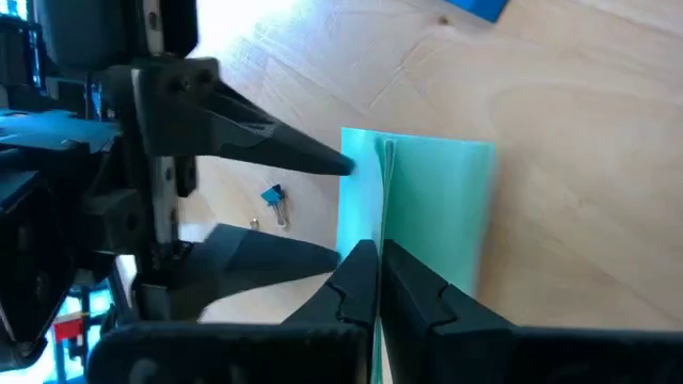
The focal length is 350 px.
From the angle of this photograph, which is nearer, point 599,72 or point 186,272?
point 599,72

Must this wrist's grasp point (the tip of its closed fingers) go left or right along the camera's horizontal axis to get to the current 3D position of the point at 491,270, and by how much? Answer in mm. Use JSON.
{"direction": "right", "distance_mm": 39}

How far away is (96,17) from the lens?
10.8cm

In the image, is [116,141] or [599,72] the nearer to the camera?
[599,72]

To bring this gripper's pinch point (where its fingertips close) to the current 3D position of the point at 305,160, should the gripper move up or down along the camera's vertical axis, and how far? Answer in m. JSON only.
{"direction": "up", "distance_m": 0.033}

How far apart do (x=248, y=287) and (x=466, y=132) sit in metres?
0.122

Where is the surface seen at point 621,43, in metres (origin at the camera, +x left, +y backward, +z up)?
(-0.070, -0.086, 0.038)

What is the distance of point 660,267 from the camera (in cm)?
8.3

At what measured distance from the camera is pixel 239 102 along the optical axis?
14.4cm

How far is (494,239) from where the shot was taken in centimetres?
11.3

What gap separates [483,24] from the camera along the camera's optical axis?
0.111 m

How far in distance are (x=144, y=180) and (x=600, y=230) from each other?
0.158 metres

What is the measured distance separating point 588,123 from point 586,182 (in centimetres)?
1.6

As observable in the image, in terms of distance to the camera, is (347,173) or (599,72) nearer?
(599,72)

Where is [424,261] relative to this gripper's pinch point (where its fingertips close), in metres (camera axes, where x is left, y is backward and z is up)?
(-0.017, -0.008, -0.004)

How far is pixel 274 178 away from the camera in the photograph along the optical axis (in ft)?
0.700

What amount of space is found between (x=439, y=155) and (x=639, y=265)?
60mm

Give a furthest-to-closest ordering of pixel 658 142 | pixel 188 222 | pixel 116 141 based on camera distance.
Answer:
pixel 188 222, pixel 116 141, pixel 658 142

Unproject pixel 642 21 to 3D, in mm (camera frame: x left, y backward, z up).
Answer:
(-72, -83, 42)

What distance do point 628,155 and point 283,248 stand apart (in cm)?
14.0

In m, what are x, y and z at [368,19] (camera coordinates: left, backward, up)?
(-0.010, -0.148, 0.076)

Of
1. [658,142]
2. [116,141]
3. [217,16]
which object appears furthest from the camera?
[217,16]

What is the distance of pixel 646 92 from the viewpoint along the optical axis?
0.083m

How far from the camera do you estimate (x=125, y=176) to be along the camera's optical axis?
0.136 m

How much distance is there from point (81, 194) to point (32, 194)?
21mm

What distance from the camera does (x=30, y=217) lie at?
10.5cm

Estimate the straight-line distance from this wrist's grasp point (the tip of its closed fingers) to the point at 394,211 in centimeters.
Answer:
1.9
